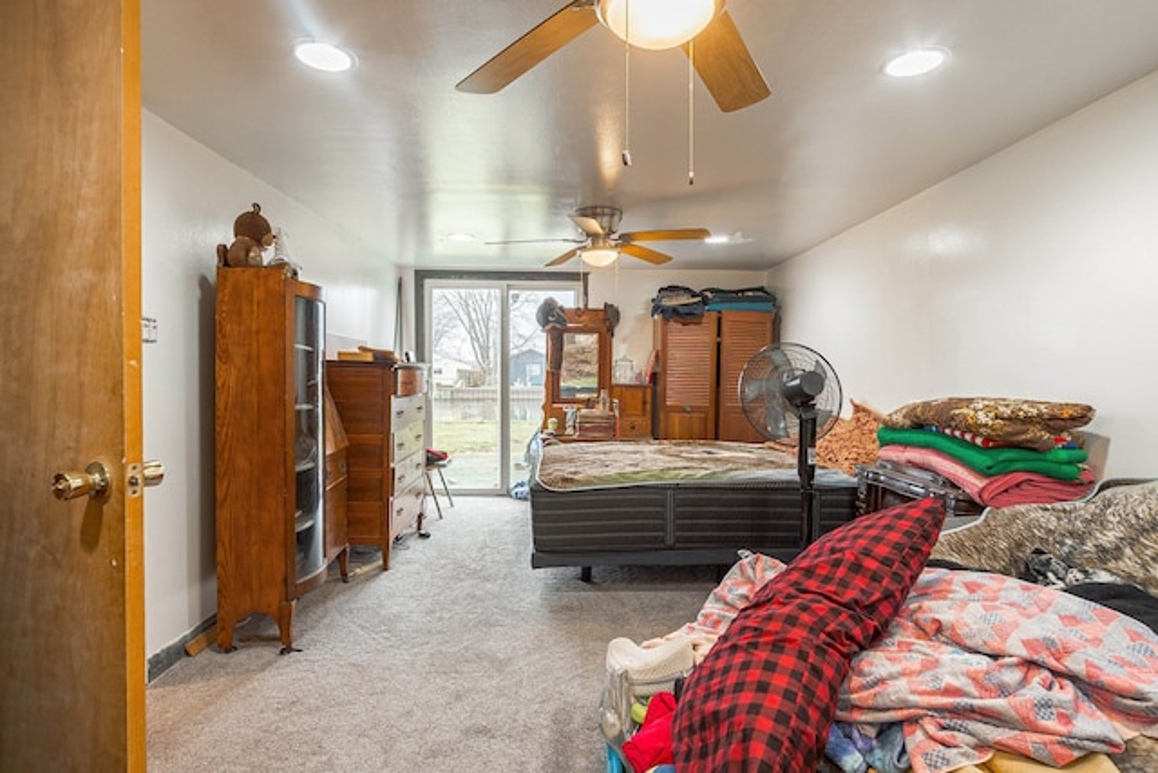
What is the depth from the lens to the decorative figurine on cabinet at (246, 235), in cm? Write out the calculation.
Edge pixels: (260, 204), (219, 266)
True size across the view ≈ 33.3 cm
Size in the image = √((260 − 219)² + (266 − 204)²) = 74 px
Focal length ≈ 550 px
Distance from the camera = focal length × true size ÷ size in the image = 550 × 33.3 ÷ 74 = 247.5 cm
